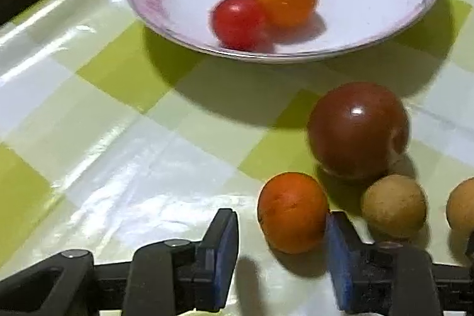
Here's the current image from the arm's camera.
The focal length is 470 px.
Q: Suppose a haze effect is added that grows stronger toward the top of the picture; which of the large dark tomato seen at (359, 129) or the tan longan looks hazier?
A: the large dark tomato
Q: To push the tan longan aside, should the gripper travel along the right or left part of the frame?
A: right
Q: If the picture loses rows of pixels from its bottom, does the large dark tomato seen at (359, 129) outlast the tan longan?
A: yes
